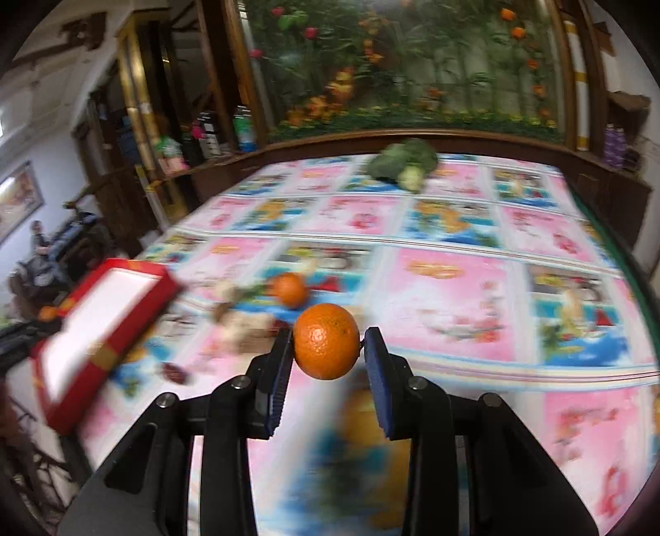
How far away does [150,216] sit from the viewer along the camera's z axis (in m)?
2.468

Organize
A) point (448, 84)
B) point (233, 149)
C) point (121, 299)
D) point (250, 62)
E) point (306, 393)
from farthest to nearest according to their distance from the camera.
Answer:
point (233, 149), point (250, 62), point (448, 84), point (121, 299), point (306, 393)

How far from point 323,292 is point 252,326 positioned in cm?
7.5

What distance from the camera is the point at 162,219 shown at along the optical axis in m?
1.861

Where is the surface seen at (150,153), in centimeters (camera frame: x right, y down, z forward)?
(-161.4, -108.0, 171.4)

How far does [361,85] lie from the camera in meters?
1.044

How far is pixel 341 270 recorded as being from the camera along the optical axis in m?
0.264

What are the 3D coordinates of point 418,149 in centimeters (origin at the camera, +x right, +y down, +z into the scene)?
(15.8, -21.1, 38.2)

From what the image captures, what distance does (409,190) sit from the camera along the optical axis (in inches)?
15.45

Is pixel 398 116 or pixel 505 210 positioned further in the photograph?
pixel 398 116

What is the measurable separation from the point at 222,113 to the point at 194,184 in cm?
56.1

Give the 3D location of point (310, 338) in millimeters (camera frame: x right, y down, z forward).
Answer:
(-7, 28, 105)

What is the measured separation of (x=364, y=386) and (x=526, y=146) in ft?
4.292

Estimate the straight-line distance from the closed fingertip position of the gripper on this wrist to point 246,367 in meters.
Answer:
0.096

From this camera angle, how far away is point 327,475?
112 millimetres

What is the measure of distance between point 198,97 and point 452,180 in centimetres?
231.5

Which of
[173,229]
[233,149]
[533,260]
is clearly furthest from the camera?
[233,149]

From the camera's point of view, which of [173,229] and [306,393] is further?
[173,229]

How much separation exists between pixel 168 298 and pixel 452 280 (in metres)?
0.319

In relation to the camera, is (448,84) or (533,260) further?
(448,84)

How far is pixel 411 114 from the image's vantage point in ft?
3.505

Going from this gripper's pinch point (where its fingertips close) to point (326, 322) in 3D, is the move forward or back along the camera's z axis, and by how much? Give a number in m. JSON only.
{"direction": "back", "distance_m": 0.022}

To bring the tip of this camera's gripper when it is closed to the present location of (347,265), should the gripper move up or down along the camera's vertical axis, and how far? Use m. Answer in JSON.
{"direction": "up", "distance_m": 0.043}

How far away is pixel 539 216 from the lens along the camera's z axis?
277 millimetres

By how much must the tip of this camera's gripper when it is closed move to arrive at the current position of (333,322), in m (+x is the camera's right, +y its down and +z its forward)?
(0.002, -0.015, -0.022)

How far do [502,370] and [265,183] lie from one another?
60.4cm

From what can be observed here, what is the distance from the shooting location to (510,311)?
0.175 metres
